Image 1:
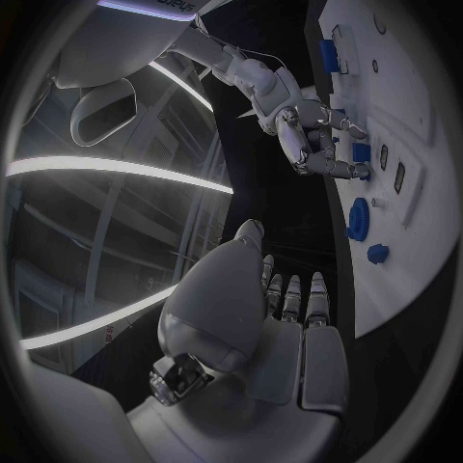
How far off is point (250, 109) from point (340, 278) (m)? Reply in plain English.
Looks like 1.44 m.

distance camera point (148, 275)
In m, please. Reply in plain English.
Looks like 2.00 m.

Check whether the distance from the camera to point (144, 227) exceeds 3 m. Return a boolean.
false

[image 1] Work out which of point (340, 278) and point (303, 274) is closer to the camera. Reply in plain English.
That's point (340, 278).

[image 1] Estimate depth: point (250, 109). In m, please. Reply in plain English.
I'd say 1.14 m.

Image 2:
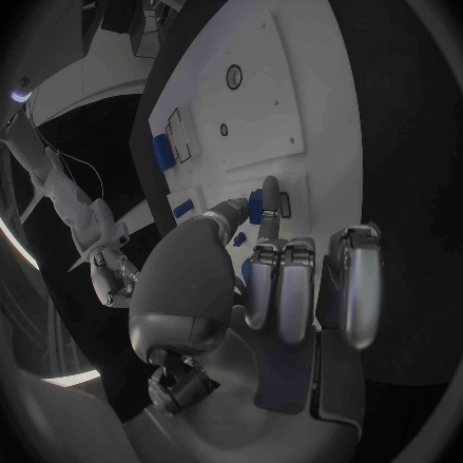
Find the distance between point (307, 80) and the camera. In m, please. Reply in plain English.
Close to 0.08 m.

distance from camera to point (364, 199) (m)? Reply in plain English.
About 0.09 m.

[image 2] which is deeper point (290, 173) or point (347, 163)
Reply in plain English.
Point (290, 173) is further.

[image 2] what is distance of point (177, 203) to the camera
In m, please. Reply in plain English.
Somewhere near 0.31 m.

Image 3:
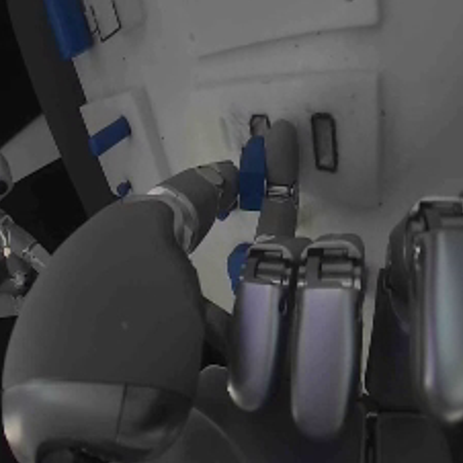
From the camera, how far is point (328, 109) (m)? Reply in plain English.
Estimated at 0.11 m.

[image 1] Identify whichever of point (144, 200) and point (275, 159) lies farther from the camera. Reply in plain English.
My answer is point (144, 200).

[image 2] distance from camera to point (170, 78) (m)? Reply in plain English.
0.18 m.

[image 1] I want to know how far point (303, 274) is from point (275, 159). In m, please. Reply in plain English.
Roughly 1.02 m in a straight line.

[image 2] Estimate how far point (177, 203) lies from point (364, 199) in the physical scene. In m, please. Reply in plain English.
Around 0.33 m.

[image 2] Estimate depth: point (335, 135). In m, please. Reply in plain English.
Close to 0.09 m.

